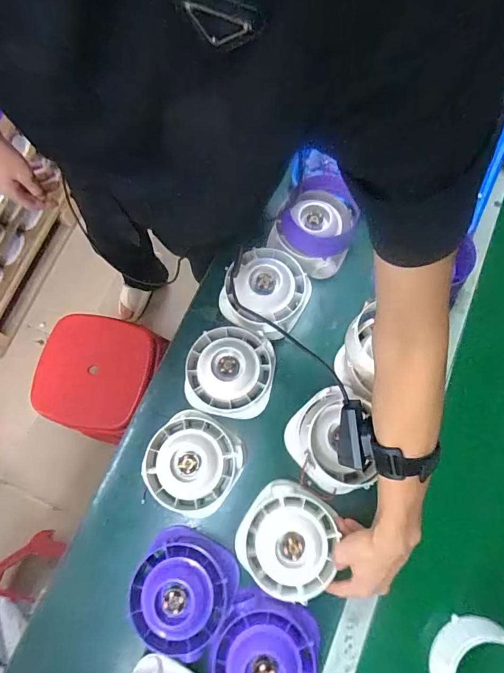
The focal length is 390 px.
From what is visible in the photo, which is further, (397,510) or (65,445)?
(65,445)

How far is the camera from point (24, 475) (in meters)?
1.31

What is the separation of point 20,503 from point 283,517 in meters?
1.11

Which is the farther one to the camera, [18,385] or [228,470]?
[18,385]

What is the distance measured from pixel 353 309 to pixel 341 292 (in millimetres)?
35

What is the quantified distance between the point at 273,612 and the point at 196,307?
1.496 feet

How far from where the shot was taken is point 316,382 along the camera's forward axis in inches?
24.87

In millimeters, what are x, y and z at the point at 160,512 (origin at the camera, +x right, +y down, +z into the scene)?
(-150, 287, 641)

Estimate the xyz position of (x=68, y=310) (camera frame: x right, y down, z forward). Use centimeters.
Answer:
(-66.3, -9.3, 141.9)

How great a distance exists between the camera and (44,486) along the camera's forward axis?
4.315ft

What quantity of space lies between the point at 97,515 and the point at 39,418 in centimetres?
96.3

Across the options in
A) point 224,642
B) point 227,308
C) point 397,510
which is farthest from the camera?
point 227,308

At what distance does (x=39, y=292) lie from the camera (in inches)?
56.20

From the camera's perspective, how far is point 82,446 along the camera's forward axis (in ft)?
4.60

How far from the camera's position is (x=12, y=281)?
1333mm

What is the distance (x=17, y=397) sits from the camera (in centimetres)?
140.1

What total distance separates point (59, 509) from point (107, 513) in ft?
2.86

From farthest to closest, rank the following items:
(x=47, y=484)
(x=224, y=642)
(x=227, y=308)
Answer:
(x=47, y=484), (x=227, y=308), (x=224, y=642)

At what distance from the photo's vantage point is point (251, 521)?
548mm

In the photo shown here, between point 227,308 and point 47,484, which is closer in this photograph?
point 227,308

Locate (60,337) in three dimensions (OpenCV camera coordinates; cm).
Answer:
(-47.0, 0.3, 96.4)

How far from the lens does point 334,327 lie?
25.88 inches

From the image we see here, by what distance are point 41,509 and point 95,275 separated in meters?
0.80
